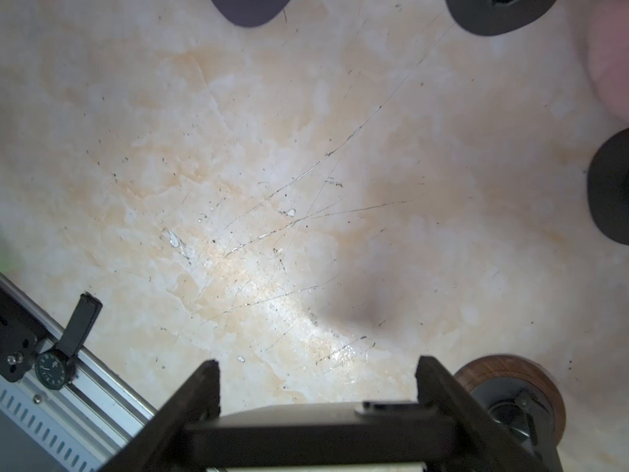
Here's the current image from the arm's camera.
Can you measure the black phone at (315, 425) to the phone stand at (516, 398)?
23.0 centimetres
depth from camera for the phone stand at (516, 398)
20.7 centimetres
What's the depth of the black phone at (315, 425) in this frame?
6.1 centimetres
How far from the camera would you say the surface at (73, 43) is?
24.7 centimetres
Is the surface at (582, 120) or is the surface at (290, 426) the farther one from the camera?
The surface at (582, 120)
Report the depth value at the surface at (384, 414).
6.6 centimetres
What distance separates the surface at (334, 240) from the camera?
23.1 centimetres
